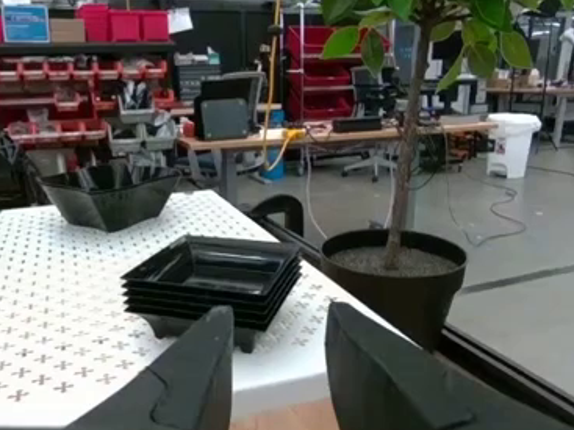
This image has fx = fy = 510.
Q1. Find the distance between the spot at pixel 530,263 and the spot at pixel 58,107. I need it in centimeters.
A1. ~246.2 cm

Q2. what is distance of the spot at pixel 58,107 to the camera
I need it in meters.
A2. ~2.058 m

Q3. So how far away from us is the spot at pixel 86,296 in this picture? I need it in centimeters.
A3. ~25.3 cm

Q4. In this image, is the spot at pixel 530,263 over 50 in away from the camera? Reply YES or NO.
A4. YES

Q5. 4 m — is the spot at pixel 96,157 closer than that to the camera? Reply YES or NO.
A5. YES

